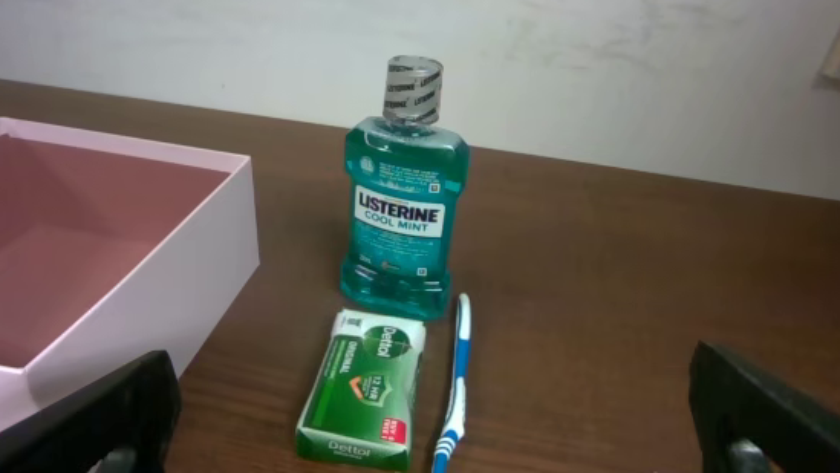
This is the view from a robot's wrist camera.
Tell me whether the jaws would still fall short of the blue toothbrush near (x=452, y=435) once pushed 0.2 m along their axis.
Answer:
no
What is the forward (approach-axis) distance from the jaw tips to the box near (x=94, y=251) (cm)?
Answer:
25.4
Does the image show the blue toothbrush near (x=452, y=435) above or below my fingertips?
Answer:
below
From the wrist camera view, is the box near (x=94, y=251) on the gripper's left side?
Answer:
yes
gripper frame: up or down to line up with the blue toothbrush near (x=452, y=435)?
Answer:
down
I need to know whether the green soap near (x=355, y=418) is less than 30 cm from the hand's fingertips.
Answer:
yes
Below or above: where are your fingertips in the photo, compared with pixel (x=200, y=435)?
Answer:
above
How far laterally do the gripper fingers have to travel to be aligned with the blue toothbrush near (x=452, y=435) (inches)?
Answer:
right 0.8
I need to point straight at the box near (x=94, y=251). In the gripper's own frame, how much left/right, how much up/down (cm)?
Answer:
left 24.9 / down 12.6
